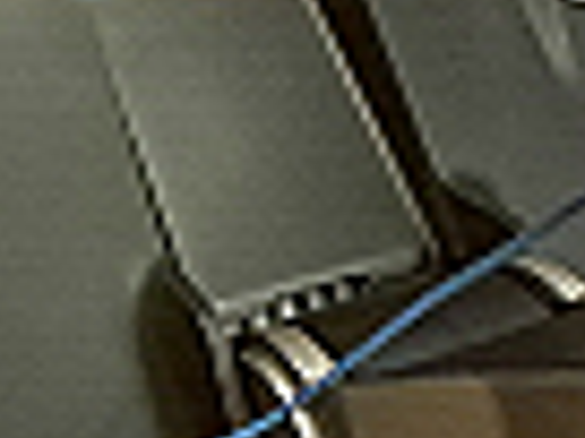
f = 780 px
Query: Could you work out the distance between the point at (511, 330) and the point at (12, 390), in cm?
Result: 23.5 centimetres
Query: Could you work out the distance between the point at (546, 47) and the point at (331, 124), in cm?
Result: 17.6 centimetres
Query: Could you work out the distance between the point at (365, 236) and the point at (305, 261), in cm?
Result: 4.9 centimetres
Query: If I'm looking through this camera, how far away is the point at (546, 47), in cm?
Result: 60.3 centimetres
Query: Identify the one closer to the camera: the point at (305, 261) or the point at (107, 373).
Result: the point at (107, 373)
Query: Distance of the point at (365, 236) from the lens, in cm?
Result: 52.0 centimetres
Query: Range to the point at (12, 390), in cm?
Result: 37.5 centimetres
